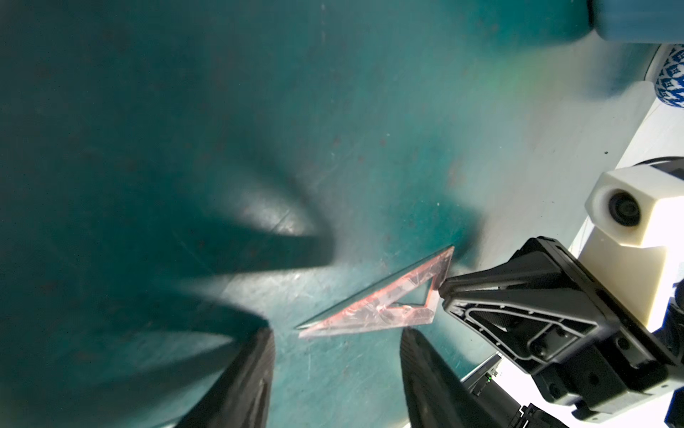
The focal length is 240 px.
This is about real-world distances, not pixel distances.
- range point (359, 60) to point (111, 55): 59mm
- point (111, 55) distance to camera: 45mm
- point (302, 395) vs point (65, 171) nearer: point (65, 171)
